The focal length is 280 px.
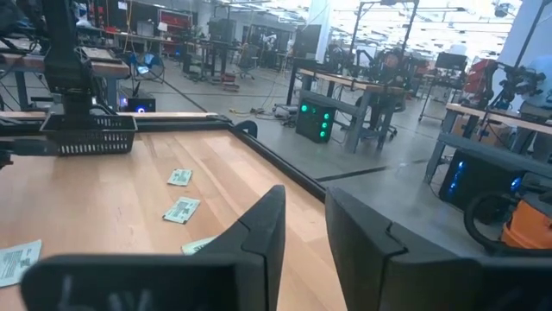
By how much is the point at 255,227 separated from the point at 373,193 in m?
2.60

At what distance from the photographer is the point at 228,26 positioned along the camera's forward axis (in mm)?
4555

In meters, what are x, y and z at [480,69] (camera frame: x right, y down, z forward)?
(1.801, -0.727, 2.400)

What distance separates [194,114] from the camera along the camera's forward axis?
891 mm

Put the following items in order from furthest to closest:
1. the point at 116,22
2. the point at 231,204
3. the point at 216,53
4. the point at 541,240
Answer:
the point at 216,53, the point at 116,22, the point at 541,240, the point at 231,204

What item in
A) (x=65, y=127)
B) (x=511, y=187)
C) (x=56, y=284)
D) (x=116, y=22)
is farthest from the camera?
(x=116, y=22)

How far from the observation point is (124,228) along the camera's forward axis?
364 millimetres

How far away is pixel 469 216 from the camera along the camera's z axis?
206.1 centimetres

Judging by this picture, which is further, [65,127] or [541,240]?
[541,240]

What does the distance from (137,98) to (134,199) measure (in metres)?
2.56

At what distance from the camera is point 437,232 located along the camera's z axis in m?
2.06

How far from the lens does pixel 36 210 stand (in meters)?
0.37

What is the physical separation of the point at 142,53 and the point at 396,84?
3.54 meters

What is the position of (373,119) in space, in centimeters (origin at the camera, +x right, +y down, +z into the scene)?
(132.0, -44.5, 367.9)

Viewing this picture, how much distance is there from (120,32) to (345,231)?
454.6 centimetres

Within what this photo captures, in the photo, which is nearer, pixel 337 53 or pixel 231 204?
pixel 231 204

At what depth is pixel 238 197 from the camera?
1.579ft

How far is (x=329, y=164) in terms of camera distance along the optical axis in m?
2.94

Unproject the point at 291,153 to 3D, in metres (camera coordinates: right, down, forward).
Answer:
(0.199, 0.000, 3.105)

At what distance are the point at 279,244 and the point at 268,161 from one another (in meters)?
0.57

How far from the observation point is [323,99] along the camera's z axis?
3.52 meters

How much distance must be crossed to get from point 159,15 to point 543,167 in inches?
189.61

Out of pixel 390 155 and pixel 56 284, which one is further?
pixel 390 155
